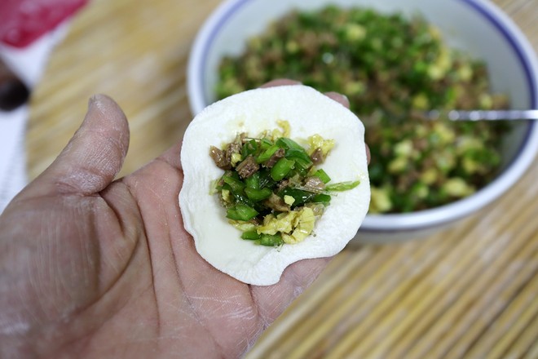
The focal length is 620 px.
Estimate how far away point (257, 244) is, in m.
0.258
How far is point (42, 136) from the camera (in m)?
0.386
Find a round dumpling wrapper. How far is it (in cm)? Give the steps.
Pixel: (254, 122)
Opposite edges: (202, 256), (337, 103)
Apparent span = √((337 − 202)² + (256 − 103)²) = 204 px
True span ≈ 8.8 cm
Distance from the camera = focal length × true span ÷ apparent span = 620 × 8.8 ÷ 204 = 26.7 cm
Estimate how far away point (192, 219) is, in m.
0.260
